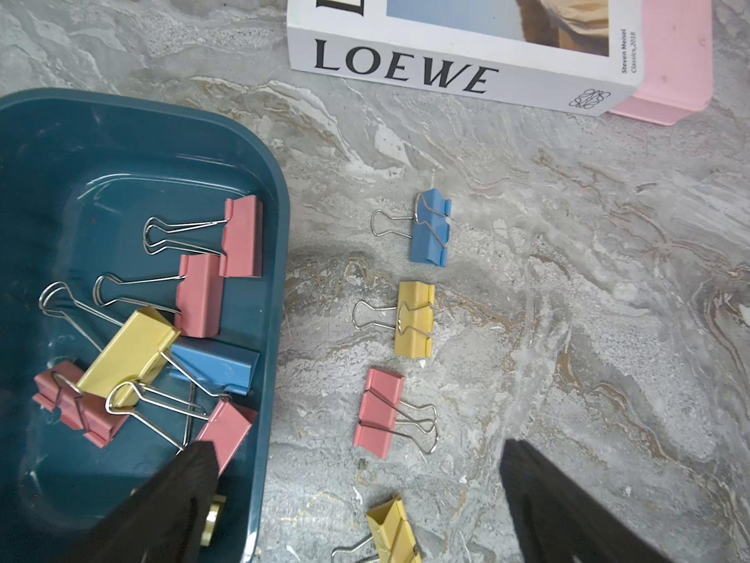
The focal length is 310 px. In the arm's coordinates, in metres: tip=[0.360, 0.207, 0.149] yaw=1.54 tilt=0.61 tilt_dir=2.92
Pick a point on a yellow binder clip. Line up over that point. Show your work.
Yellow binder clip: at (412, 327)
Going straight down, the gripper lands at: (339, 379)
Error right in the picture ≈ 0.051 m
Error up in the picture ≈ 0.036 m
Picture right, in the arm's axes = (cos(yaw), sin(yaw)) = (cos(1.54), sin(1.54)) = (0.031, 1.000)
Picture up, in the arm's axes = (-sin(yaw), cos(yaw)) = (-1.000, 0.031)
Move = error right × picture right + error up × picture up = 0.051 × (0.031, 1.000) + 0.036 × (-1.000, 0.031) = (-0.034, 0.052) m
Target = tip + move = (0.360, 0.207) + (-0.034, 0.052) = (0.326, 0.259) m
Distance to move = √((-0.034)² + 0.052²) = 0.062 m
Already lined up (within 0.02 m)? 0.062 ≥ 0.02, so no
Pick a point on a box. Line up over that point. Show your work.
Box: at (543, 53)
Going straight down, the gripper lands at: (339, 379)
Error right in the picture ≈ 0.148 m
Error up in the picture ≈ 0.225 m
Picture right, in the arm's axes = (cos(yaw), sin(yaw)) = (cos(1.54), sin(1.54)) = (0.031, 1.000)
Picture up, in the arm's axes = (-sin(yaw), cos(yaw)) = (-1.000, 0.031)
Move = error right × picture right + error up × picture up = 0.148 × (0.031, 1.000) + 0.225 × (-1.000, 0.031) = (-0.220, 0.155) m
Target = tip + move = (0.360, 0.207) + (-0.220, 0.155) = (0.140, 0.362) m
Distance to move = √((-0.220)² + 0.155²) = 0.269 m
Already lined up (within 0.02 m)? 0.269 ≥ 0.02, so no
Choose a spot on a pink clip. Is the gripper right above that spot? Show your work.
Pink clip: at (243, 212)
Going straight down, the gripper lands at: (339, 379)
Error right in the picture ≈ -0.066 m
Error up in the picture ≈ 0.107 m
Picture right, in the arm's axes = (cos(yaw), sin(yaw)) = (cos(1.54), sin(1.54)) = (0.031, 1.000)
Picture up, in the arm's axes = (-sin(yaw), cos(yaw)) = (-1.000, 0.031)
Move = error right × picture right + error up × picture up = -0.066 × (0.031, 1.000) + 0.107 × (-1.000, 0.031) = (-0.109, -0.063) m
Target = tip + move = (0.360, 0.207) + (-0.109, -0.063) = (0.251, 0.144) m
Distance to move = √((-0.109)² + (-0.063)²) = 0.126 m
Lined up (within 0.02 m)? 0.126 ≥ 0.02, so no
